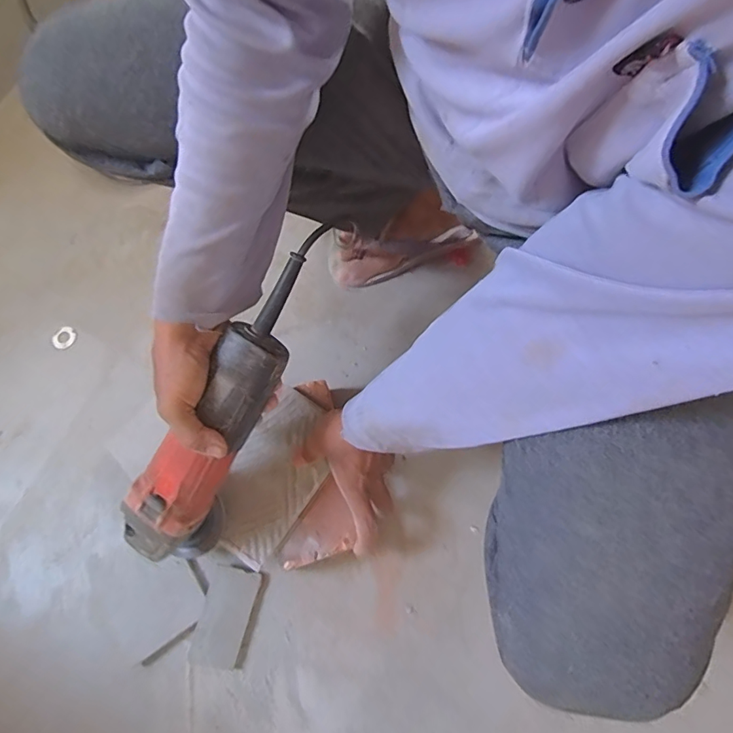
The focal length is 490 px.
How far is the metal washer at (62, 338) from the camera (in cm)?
63.0
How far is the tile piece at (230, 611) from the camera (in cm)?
50.9
